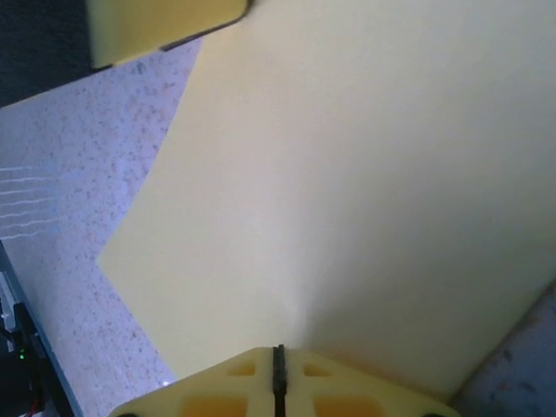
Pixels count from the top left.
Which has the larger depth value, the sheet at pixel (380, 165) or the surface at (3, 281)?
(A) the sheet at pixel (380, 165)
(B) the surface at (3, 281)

(B)

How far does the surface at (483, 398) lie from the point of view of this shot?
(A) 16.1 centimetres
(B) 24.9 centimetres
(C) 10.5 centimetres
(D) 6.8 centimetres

(D)

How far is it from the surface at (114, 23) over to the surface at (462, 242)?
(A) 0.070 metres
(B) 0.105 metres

(A)

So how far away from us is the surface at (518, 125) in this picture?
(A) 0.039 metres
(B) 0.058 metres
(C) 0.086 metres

(B)

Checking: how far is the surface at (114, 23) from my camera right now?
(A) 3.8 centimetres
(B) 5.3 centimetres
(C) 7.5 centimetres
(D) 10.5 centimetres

(C)

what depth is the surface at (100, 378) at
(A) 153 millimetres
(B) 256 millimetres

(B)

